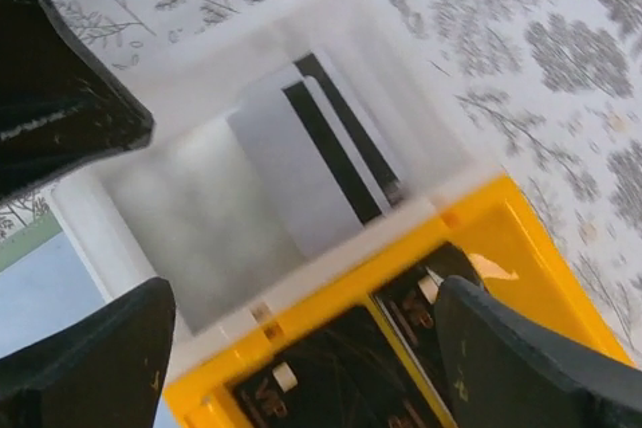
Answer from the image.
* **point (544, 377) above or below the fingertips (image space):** Below.
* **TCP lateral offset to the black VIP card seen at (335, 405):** Right by 1.5 cm.
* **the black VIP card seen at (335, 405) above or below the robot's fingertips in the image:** Below.
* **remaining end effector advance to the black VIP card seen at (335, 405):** 3.4 cm.
